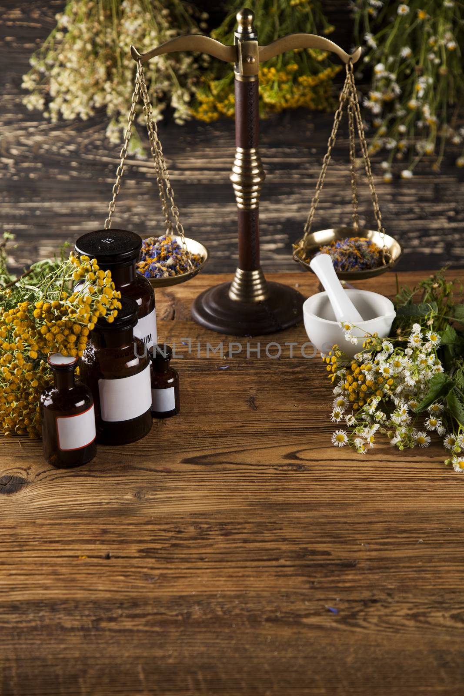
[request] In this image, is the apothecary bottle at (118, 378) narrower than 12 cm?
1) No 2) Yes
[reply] 2
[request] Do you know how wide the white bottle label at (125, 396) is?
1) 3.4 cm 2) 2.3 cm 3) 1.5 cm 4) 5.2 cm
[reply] 4
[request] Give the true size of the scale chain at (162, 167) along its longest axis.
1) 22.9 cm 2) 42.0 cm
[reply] 1
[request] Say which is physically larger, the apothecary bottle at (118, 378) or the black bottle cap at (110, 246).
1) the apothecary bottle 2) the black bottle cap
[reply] 1
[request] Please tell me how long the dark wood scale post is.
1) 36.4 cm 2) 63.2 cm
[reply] 1
